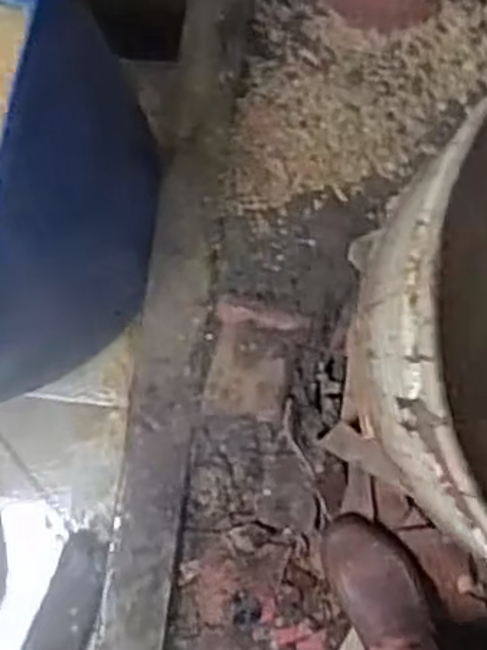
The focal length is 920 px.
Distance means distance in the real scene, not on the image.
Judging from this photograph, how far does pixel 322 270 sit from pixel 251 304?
105 mm

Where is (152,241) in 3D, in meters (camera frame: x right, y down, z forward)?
(-0.126, -0.116, 1.282)

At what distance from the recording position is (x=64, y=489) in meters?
1.407

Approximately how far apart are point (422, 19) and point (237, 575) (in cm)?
80.4

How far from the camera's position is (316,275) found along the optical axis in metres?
1.224

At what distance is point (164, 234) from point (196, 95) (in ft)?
0.645

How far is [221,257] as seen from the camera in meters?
1.261

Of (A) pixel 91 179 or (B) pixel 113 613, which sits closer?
(A) pixel 91 179

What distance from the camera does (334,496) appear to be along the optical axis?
1.247 m

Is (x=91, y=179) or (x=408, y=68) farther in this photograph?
(x=408, y=68)

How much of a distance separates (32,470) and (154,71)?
619 mm

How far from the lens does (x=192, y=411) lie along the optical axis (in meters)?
1.244

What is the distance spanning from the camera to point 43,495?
1.412 m

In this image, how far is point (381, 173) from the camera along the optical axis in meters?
1.246

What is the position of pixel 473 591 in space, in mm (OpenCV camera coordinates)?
(312, 362, 1248)

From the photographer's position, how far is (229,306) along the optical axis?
1.246m

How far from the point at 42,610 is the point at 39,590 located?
0.031 meters

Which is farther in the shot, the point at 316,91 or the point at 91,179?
the point at 316,91

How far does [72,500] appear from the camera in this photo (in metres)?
1.404

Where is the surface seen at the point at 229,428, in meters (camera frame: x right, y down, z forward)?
(-0.018, 0.140, 1.247)

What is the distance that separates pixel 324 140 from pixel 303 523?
20.53 inches
